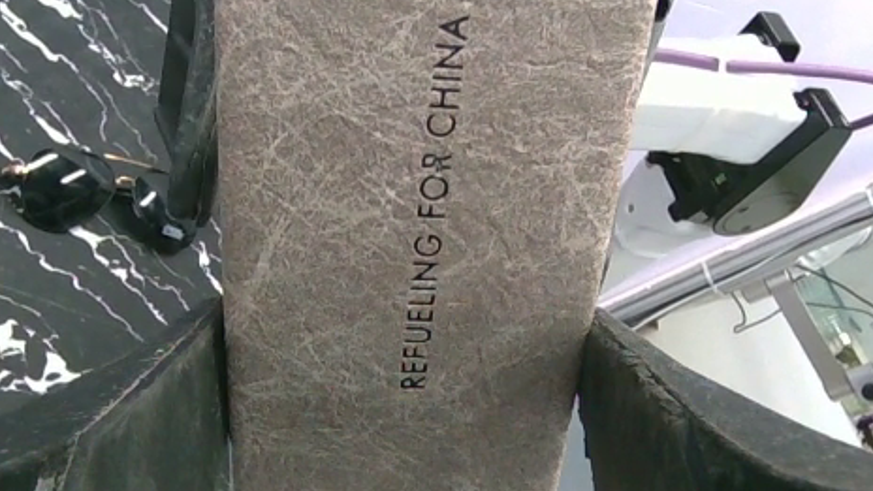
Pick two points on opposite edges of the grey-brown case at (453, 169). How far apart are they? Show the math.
Physical size ~ 6.1 cm
Opposite edges: (221, 169), (619, 169)
Size in pixels = 619 - 221 = 398 px
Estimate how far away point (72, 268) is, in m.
0.466
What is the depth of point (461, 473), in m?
0.140
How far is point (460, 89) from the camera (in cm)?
10.7
